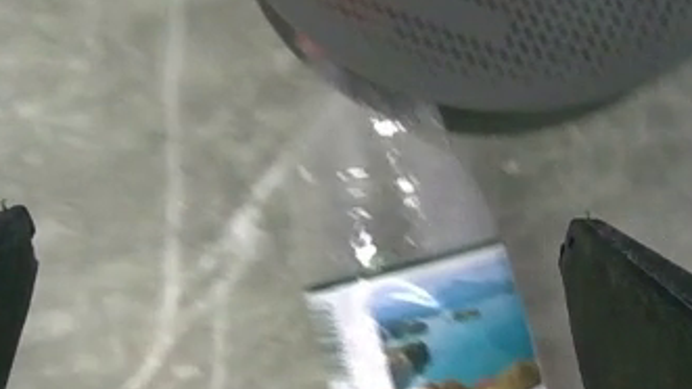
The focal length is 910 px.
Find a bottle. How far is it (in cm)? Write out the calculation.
Location: (419, 321)
Opposite edges: (327, 374), (525, 323)
Span in pixels = √((525 − 327)² + (374 − 323)²) = 204 px
Actual span ≈ 6.4 cm
Depth = focal length × actual span ÷ span in pixels = 910 × 6.4 ÷ 204 = 28.5 cm
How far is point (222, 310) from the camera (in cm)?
33.7
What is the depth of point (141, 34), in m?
0.354
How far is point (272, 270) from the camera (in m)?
0.338
